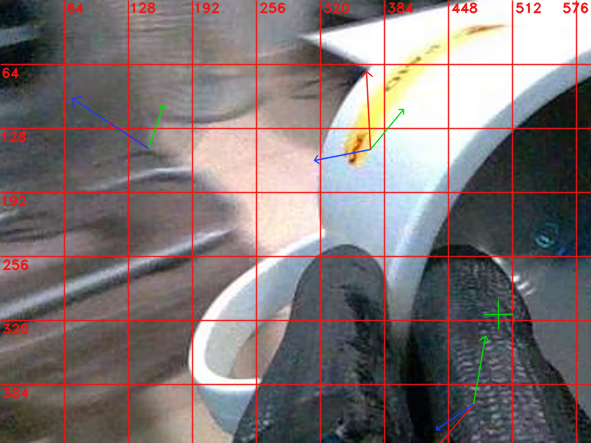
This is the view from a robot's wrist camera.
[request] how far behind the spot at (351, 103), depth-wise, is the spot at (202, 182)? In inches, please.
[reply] 30.6
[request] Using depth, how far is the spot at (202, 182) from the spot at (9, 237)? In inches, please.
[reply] 9.5
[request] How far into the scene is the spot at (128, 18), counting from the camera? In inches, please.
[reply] 26.9
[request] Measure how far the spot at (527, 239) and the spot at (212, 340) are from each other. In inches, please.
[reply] 2.8
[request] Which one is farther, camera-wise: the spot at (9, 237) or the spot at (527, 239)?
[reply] spot at (9, 237)
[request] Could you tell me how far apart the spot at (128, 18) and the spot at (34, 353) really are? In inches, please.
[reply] 13.7
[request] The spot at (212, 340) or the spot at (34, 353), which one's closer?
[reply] spot at (212, 340)
